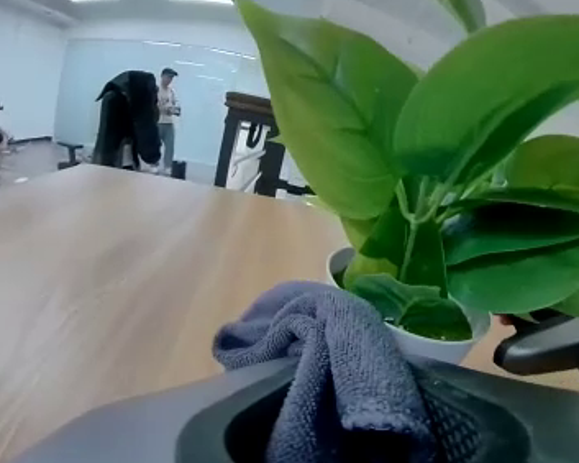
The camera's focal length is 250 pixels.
Seen from the camera, the surface at x=215, y=68 lies further off than the surface at x=145, y=161 by about 8 ft.
From the surface at x=215, y=68 to the surface at x=145, y=161 it is 12 ft.
The picture puts the surface at x=196, y=63 at a depth of 14 ft.
Of the surface at x=433, y=30 and the surface at x=248, y=76, the more remote from the camera is the surface at x=248, y=76.
Taking depth into account, the surface at x=196, y=63 and the surface at x=179, y=235 are 17 ft apart.
Looking at the surface at x=179, y=235 and the surface at x=141, y=317, what sits nearer the lens is the surface at x=141, y=317.
